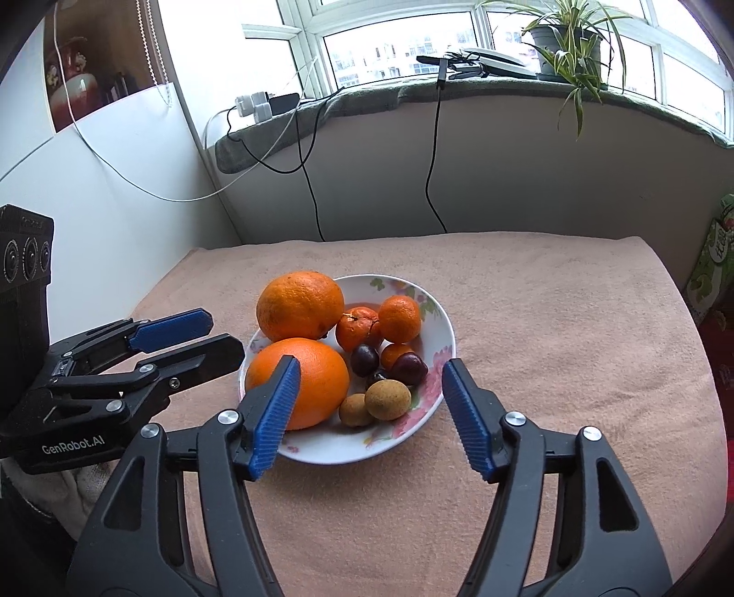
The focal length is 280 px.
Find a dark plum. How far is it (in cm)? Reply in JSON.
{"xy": [408, 369], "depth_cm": 18.0}
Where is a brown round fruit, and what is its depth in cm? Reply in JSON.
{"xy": [353, 411], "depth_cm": 17.5}
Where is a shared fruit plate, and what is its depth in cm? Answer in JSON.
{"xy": [330, 442], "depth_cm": 16.7}
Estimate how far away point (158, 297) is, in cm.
41.7
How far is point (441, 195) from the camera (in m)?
0.442
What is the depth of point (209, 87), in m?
0.474
